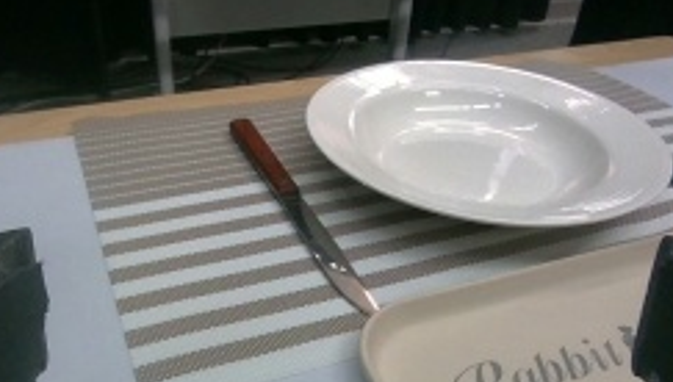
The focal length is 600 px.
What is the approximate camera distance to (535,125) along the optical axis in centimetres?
43.1

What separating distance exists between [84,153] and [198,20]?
4.738 ft

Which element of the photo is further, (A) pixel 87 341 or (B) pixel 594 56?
(B) pixel 594 56

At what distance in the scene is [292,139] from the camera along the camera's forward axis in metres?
0.420

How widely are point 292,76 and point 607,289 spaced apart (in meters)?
1.910

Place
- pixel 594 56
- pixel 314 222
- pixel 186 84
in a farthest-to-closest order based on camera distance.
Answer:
pixel 186 84 → pixel 594 56 → pixel 314 222

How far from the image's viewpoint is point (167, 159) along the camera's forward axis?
39.0 cm

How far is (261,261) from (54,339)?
10.6 centimetres

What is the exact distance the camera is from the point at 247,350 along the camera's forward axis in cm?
25.5

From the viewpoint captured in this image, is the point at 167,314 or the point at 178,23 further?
the point at 178,23

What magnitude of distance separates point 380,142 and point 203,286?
0.554 feet

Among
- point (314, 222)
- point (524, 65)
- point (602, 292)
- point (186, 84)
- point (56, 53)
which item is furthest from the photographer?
point (186, 84)

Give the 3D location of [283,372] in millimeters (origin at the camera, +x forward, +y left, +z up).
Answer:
(247, 22, -76)

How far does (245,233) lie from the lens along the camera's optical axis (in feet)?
1.066

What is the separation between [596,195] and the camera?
1.116 ft

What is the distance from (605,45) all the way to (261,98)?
0.409 m

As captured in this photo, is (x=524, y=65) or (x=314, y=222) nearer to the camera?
(x=314, y=222)

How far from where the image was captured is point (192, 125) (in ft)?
1.423

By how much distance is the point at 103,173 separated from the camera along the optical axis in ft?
1.211

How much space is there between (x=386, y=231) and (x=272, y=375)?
0.120 m

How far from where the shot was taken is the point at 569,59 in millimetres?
663

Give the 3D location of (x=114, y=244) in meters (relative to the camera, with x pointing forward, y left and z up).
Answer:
(0.309, 0.118, -0.029)

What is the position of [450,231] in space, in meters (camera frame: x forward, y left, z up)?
(0.341, -0.062, -0.023)
